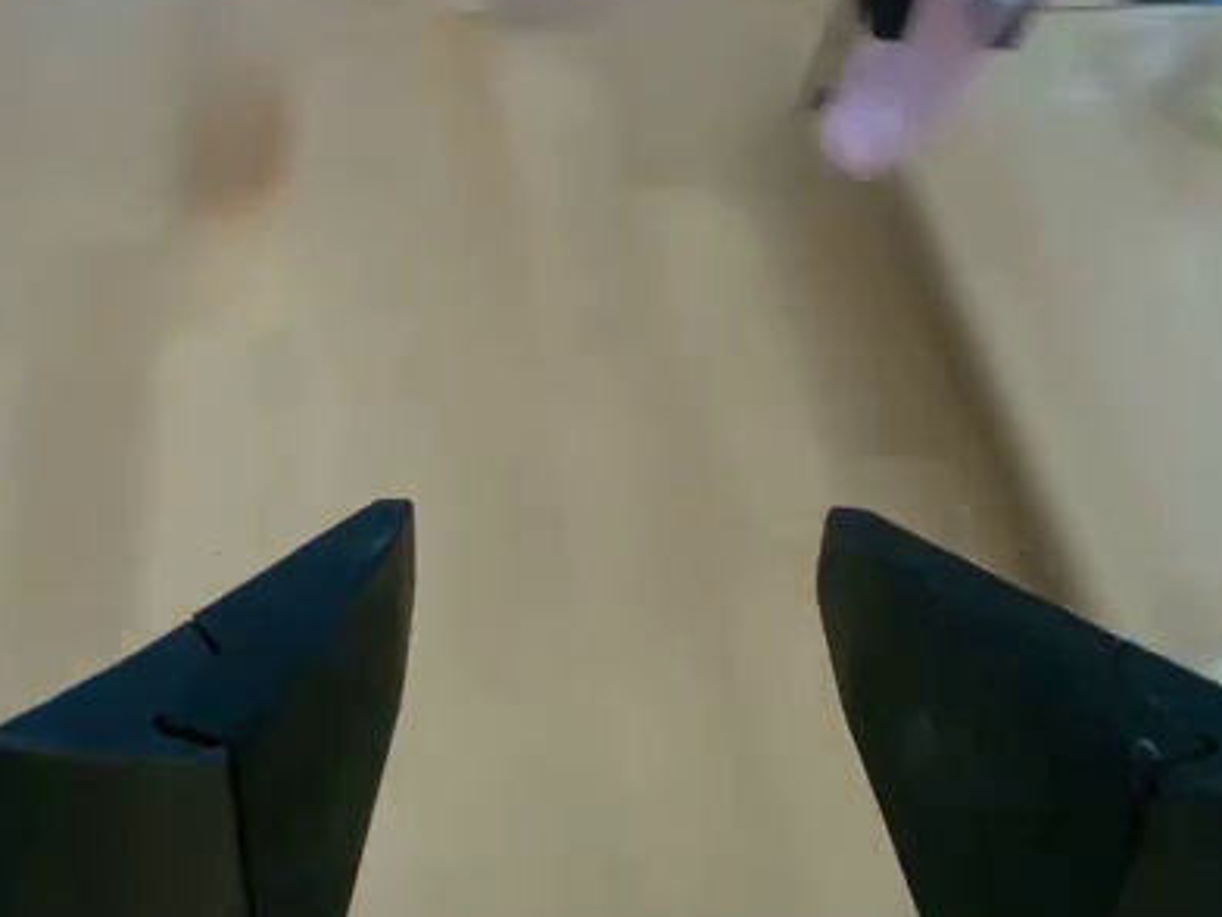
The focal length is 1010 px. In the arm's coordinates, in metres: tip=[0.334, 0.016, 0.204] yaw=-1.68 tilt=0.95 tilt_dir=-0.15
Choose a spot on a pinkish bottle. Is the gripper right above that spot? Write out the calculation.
Pinkish bottle: at (905, 76)
Going straight down, the gripper lands at: (522, 872)
Offset right in the picture ~ 0.077 m
Offset up in the picture ~ 0.139 m
Picture right, in the arm's axes = (cos(yaw), sin(yaw)) = (cos(-1.68), sin(-1.68)) = (-0.109, -0.994)
Picture up, in the arm's axes = (-sin(yaw), cos(yaw)) = (0.994, -0.109)
Move = offset right * picture right + offset up * picture up = 0.077 * (-0.109, -0.994) + 0.139 * (0.994, -0.109) = (0.130, -0.092) m
New position = tip + move = (0.334, 0.016) + (0.130, -0.092) = (0.464, -0.076) m
Distance to move = sqrt(0.130**2 + (-0.092)**2) = 0.159 m
Lined up (within 0.02 m)? 0.159 >= 0.02, so no
